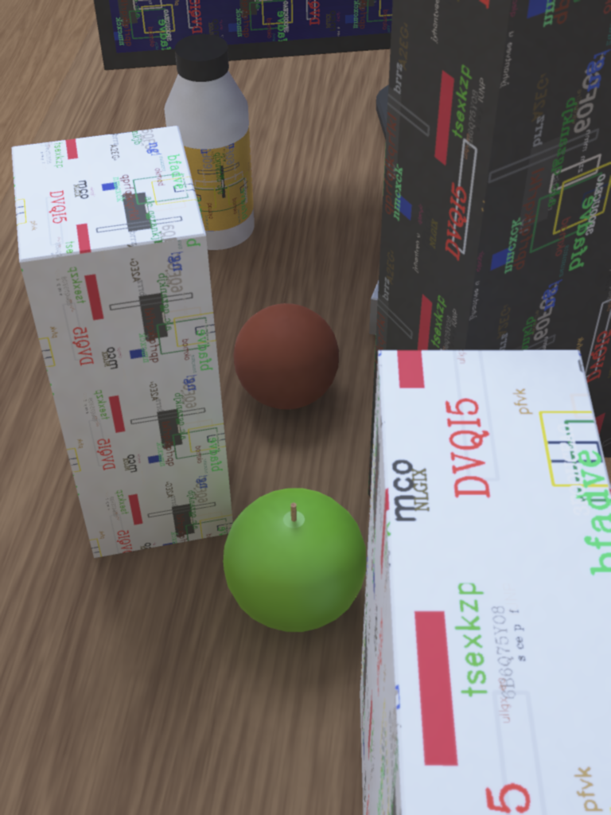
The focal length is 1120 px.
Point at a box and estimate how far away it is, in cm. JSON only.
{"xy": [126, 333], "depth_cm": 44.7}
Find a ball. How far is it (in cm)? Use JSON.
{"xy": [286, 356], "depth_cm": 57.4}
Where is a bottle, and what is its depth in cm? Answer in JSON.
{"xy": [214, 138], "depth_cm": 64.9}
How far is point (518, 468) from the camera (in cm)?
30.8
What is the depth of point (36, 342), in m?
0.653
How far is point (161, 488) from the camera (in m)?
0.520
